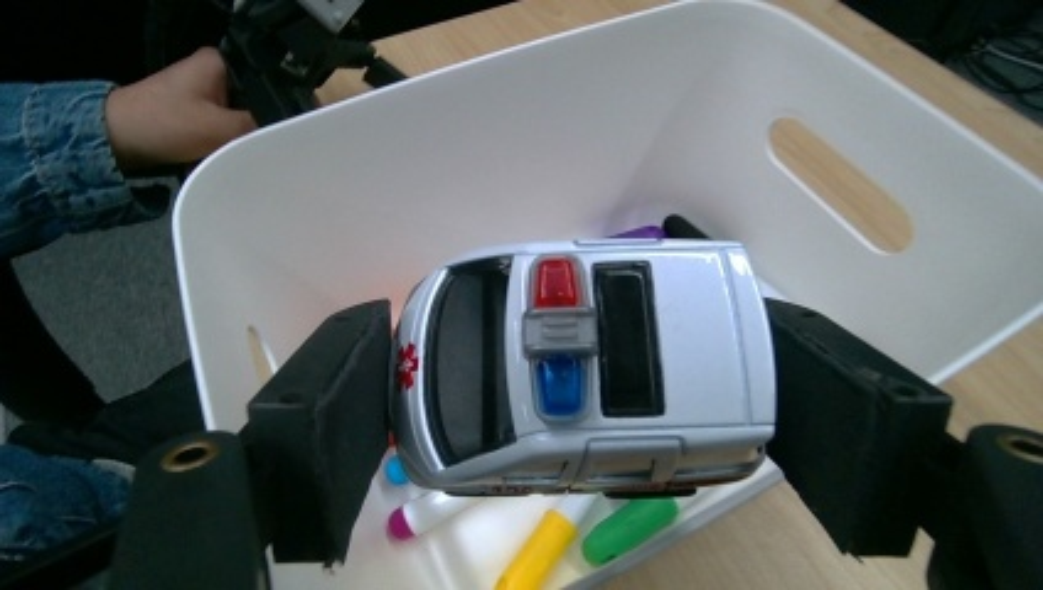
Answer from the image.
Looking at the picture, what's the actual width of the white toy ambulance in cm? Reply in plain English.
Answer: It's about 3.9 cm across.
I'd like the real length of the white toy ambulance, please. Give it in cm. Reply in plain English.
Answer: Approximately 5.8 cm.
The slot handle seen at [844, 185] to the white toy ambulance seen at [586, 369], how far in cm? Reply in plain English.
Answer: About 38.2 cm, straight-line.
What distance separates the slot handle from the camera in cm? Reply in plain English.
Answer: Somewhere near 37.6 cm.
Depth reading at the white toy ambulance in cm? Reply in plain English.
Answer: The white toy ambulance sits about 7.7 cm away.
